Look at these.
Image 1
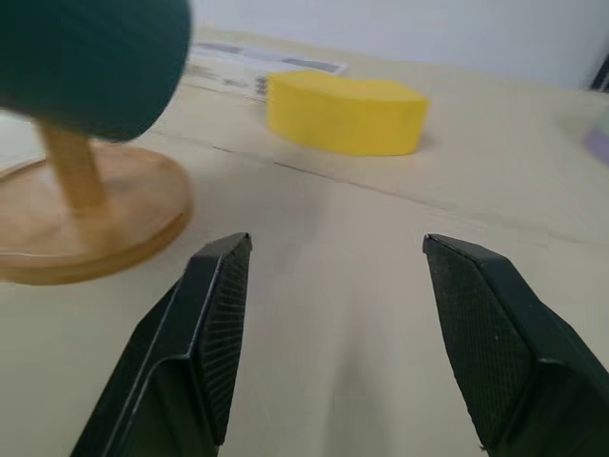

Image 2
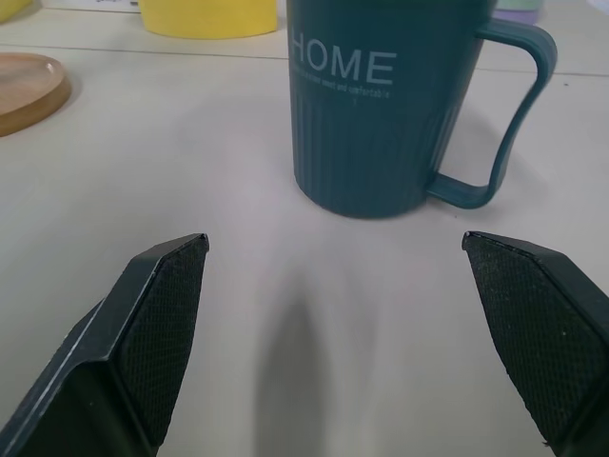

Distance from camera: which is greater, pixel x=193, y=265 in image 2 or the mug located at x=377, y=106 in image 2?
mug located at x=377, y=106 in image 2
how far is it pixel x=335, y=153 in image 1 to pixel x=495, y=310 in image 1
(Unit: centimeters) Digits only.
27.2
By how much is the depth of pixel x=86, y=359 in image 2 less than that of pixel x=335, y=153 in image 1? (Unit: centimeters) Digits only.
27.1
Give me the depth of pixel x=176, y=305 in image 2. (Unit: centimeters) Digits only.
7.7
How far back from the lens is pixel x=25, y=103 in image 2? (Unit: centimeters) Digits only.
24.5
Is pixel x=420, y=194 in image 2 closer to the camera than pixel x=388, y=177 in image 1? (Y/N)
Y
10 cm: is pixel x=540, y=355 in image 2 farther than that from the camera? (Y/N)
N
